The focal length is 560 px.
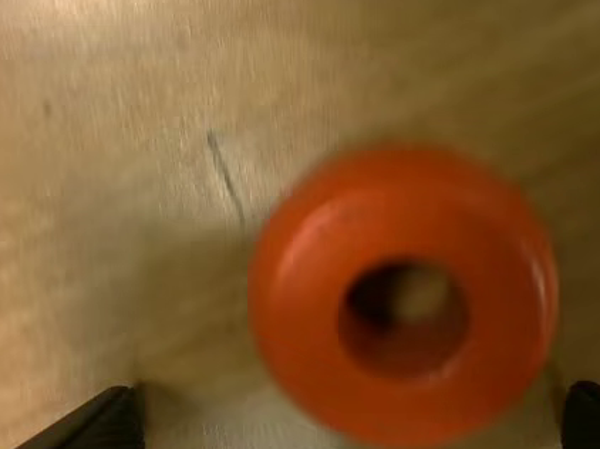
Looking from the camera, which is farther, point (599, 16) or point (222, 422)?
point (222, 422)

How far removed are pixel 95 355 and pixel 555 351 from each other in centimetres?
7.9

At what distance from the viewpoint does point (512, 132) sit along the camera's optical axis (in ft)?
0.275

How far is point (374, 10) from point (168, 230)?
0.155ft

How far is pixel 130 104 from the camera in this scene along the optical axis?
88 mm

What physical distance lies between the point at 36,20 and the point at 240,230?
44 mm

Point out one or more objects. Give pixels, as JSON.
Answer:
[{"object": "orange ring", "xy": [404, 296]}]

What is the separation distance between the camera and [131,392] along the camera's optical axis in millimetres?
89

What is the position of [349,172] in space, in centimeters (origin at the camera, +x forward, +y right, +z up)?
(7.8, 0.7, 0.7)

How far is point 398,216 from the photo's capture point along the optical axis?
0.075 meters

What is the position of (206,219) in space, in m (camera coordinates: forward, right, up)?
(0.091, -0.015, 0.001)

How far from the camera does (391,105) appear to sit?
0.277ft

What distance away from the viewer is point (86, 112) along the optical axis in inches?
3.49

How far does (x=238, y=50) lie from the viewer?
0.084m

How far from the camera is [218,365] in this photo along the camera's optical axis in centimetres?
9.7

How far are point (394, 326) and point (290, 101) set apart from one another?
0.130 ft
